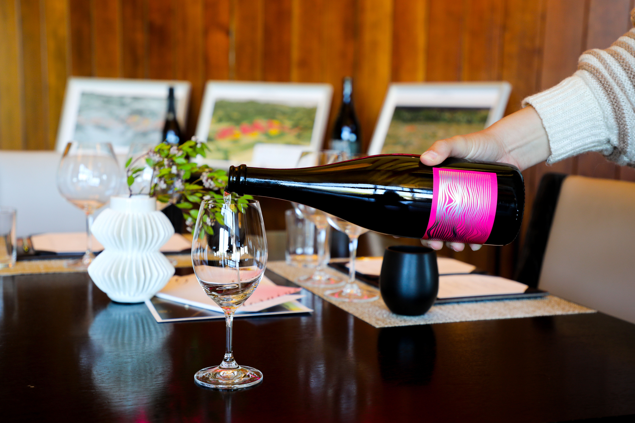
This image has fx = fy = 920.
[INFO] the woven placemat at (439,312) z distance from camera: 1.102 metres
